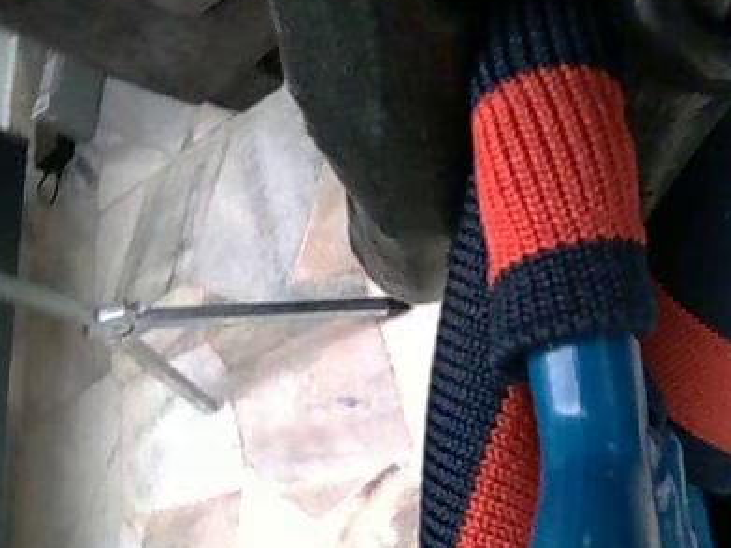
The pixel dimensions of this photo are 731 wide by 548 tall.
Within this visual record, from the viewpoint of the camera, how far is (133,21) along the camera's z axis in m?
1.16

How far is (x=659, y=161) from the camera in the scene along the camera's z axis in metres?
0.07

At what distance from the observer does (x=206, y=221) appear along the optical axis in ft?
4.43

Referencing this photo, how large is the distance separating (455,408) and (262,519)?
105.8 cm

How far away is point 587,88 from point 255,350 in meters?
1.14

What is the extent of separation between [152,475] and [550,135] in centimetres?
130.3

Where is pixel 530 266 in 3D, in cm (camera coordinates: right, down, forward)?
(1.2, -0.1, 5.5)

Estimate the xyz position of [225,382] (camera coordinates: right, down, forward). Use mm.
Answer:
(-221, 174, 1194)

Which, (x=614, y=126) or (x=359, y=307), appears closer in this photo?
(x=614, y=126)

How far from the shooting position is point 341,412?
1.01 metres

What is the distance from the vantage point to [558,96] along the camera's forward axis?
0.182 feet

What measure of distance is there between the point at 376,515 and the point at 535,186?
0.92 m

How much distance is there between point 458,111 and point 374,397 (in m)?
0.93

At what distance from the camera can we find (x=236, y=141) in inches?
53.34

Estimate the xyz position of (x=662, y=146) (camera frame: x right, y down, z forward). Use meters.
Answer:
(0.026, -0.011, 0.064)

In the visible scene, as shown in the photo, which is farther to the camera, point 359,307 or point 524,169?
point 359,307

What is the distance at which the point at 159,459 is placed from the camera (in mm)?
1254

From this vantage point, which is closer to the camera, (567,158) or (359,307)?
(567,158)

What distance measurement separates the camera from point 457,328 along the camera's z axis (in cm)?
6.3

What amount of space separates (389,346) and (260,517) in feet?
1.04

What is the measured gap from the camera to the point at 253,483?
1085mm
